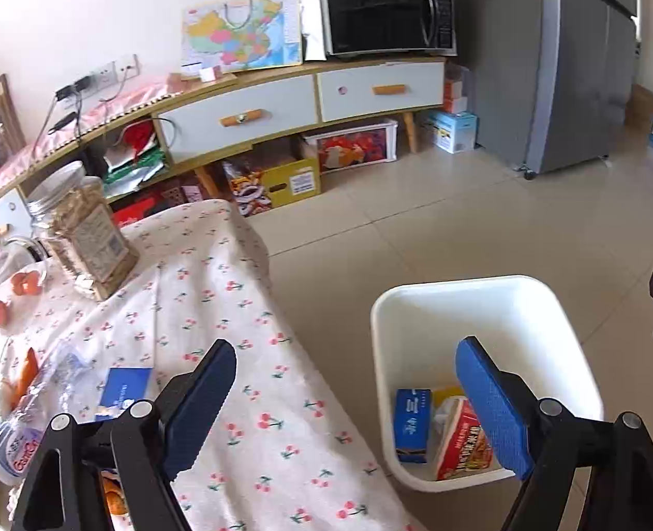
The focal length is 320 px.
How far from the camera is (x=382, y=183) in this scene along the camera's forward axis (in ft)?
3.367

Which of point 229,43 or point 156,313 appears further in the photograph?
point 229,43

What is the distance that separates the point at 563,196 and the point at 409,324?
0.944 metres

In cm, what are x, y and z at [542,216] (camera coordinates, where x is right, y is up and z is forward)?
(66.7, 15.2, 81.9)

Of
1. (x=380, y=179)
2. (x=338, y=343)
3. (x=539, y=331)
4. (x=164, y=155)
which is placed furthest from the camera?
(x=380, y=179)

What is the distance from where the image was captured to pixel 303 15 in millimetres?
795

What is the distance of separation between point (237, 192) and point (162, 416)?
0.908m

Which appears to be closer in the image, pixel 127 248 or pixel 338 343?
pixel 127 248

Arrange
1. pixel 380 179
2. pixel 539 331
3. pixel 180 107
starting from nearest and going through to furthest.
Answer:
pixel 539 331 → pixel 180 107 → pixel 380 179

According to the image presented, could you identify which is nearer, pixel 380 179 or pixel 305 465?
pixel 305 465

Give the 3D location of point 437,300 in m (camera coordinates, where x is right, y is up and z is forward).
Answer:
(0.127, -0.041, 0.351)

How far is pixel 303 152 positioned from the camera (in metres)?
1.058

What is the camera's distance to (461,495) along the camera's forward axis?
1.221 ft

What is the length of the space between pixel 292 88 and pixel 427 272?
0.648 metres

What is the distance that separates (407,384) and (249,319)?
314 mm

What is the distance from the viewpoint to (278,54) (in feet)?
2.879

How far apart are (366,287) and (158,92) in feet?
2.611

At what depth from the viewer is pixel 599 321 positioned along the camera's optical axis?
0.527m

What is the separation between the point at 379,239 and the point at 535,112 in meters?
0.715

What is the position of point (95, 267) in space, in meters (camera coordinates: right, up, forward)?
(-0.268, -0.004, 0.298)

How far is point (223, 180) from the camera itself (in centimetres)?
99.2

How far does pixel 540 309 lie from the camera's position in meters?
0.321

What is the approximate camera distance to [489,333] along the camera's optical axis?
0.388 m
